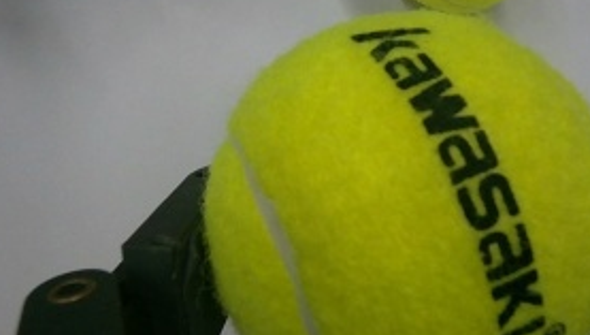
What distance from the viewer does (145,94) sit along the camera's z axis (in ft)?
0.664

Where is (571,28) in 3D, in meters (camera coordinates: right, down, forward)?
(0.129, -0.065, 0.200)

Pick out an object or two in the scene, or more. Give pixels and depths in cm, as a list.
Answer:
- tennis ball (416, 218): 5.2 cm

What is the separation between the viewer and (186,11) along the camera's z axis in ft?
0.706

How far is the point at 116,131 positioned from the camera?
198 mm

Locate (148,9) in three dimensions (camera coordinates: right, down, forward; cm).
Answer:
(-6.5, -7.1, 21.7)

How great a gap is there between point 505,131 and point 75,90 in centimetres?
19.3

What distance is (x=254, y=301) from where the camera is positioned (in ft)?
0.207

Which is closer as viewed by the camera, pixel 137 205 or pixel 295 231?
pixel 295 231

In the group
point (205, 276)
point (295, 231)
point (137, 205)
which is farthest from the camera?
point (137, 205)

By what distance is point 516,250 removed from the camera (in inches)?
2.04

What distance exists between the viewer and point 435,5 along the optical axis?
0.183 meters

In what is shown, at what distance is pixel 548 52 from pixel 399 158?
0.604ft

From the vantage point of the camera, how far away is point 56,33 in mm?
216

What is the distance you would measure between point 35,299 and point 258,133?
0.124ft

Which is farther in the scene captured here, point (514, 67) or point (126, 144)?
point (126, 144)

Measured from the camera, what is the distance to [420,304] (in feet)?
0.172
